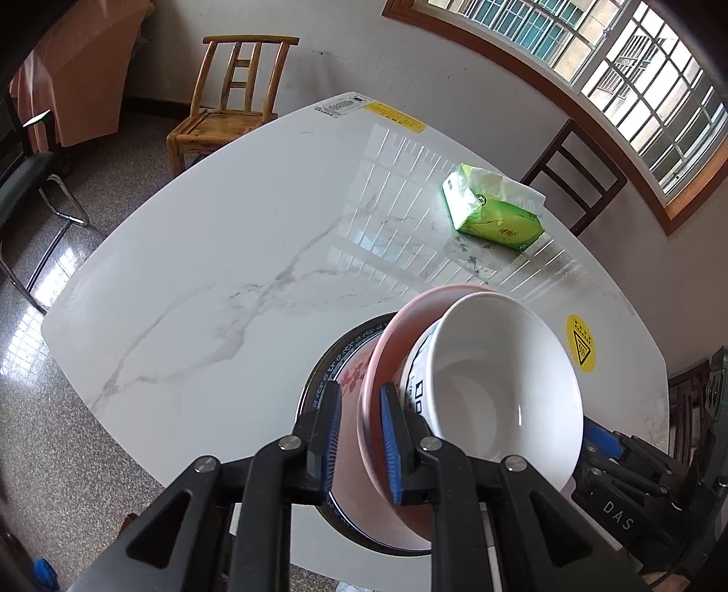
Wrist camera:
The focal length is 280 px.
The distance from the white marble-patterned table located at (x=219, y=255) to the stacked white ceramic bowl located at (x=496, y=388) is 0.251 m.
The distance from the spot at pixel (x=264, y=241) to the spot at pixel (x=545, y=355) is 0.253 m.
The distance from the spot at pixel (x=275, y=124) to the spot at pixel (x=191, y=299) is 0.319 m.
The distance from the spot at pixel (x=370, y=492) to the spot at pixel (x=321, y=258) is 0.203 m.
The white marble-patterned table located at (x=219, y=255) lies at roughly 0.232 m from the camera.
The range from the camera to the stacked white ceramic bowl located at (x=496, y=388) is 0.159 m.
